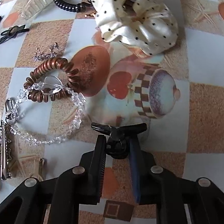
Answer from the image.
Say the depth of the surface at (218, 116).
126 millimetres
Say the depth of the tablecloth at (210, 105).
129 millimetres
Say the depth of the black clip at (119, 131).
120 millimetres
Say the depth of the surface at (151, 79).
138 millimetres
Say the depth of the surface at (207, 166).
121 millimetres
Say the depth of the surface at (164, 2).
152 millimetres
